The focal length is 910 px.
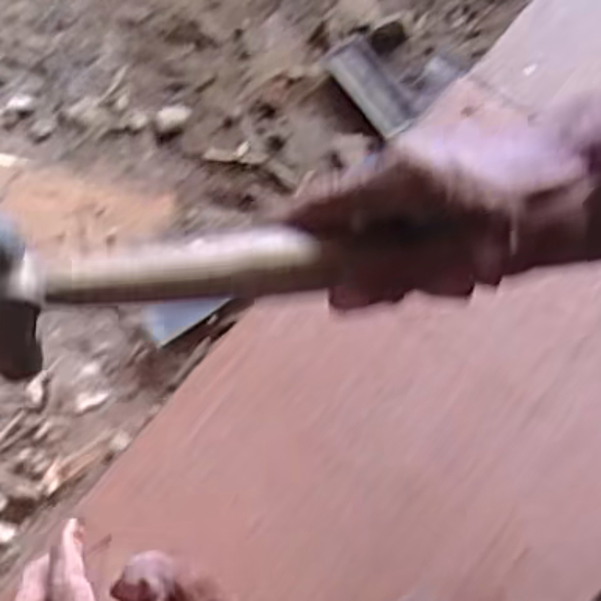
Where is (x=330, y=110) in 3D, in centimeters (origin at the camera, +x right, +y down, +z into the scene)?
(2.2, -14.4, 68.2)

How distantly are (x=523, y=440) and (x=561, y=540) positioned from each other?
0.055 metres

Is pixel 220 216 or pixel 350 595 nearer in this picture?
pixel 350 595

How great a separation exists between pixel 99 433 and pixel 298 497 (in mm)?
193

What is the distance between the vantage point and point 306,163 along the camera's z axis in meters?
0.674

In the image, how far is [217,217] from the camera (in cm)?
67.4

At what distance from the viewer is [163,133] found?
0.686 meters

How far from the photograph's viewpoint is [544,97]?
22.76 inches

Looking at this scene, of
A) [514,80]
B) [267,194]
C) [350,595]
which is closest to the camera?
[350,595]

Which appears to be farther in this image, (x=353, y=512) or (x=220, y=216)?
(x=220, y=216)

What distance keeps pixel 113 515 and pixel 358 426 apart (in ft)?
0.470

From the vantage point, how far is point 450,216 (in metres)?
0.372

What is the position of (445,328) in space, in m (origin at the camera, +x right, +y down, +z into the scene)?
(0.082, 0.016, 0.527)

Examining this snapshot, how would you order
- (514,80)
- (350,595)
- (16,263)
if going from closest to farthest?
(16,263) → (350,595) → (514,80)

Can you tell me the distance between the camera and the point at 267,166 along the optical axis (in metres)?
0.678

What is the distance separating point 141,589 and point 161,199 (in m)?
0.319

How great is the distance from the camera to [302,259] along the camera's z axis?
0.385 meters

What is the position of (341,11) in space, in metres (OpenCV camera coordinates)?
(0.031, -0.228, 0.711)

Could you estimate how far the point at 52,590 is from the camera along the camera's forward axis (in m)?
0.437

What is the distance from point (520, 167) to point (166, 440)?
25.2 cm

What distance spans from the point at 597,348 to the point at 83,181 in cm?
37.7

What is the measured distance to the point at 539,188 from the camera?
1.221 feet

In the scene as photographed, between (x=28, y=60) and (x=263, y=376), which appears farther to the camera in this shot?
(x=28, y=60)
